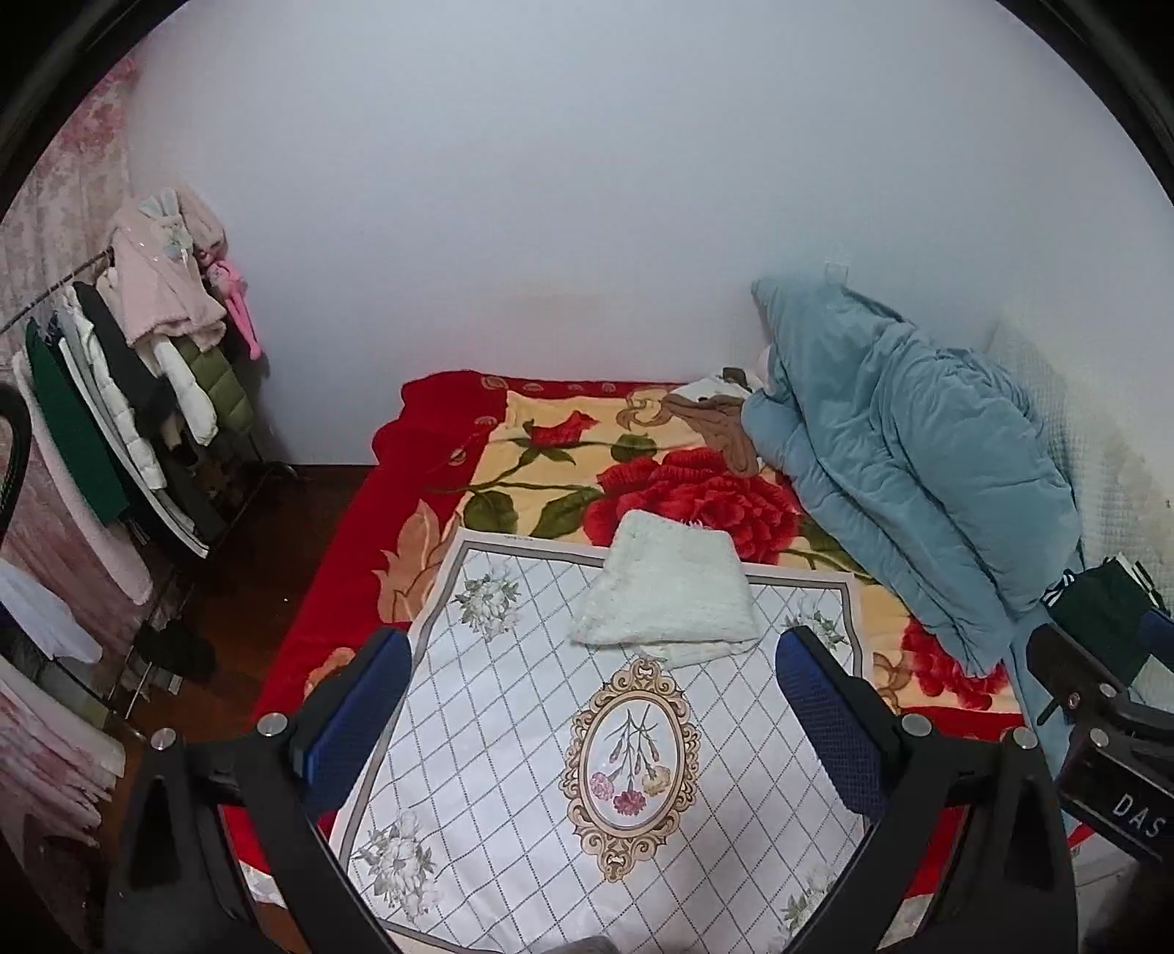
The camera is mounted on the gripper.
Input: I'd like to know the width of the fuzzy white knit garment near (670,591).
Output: 0.260 meters.
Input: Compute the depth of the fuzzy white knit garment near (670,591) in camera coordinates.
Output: 0.687 meters.
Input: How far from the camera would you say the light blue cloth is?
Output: 0.697 meters.
